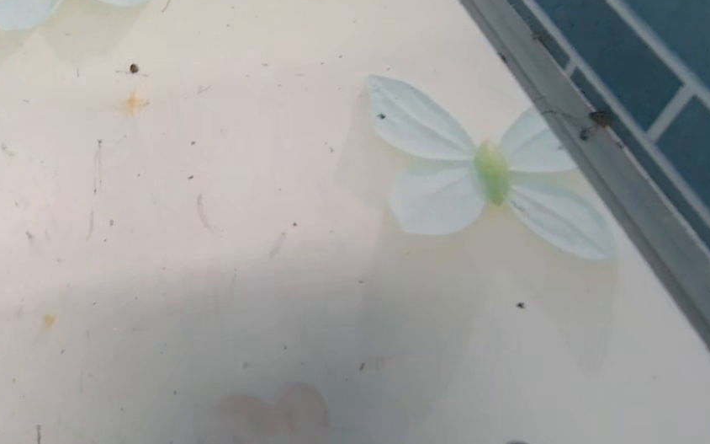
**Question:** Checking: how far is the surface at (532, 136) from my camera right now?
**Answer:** It's roughly 279 mm from the lens.

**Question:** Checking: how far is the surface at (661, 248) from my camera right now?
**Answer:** It's roughly 314 mm from the lens.

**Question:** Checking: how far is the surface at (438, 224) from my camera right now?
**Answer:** It's roughly 245 mm from the lens.

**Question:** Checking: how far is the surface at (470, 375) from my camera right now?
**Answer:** It's roughly 215 mm from the lens.

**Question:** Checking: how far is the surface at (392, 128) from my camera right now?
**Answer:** It's roughly 268 mm from the lens.

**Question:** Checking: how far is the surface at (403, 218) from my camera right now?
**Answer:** It's roughly 243 mm from the lens.

